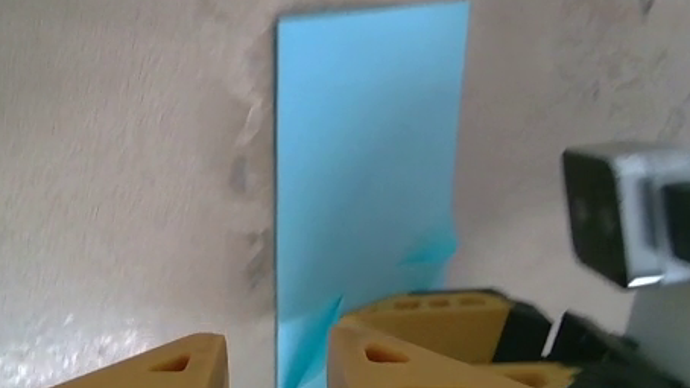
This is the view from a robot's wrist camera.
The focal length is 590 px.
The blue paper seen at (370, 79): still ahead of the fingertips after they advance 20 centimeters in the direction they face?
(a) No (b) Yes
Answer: a
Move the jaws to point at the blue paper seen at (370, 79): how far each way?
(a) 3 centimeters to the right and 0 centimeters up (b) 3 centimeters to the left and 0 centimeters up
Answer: a
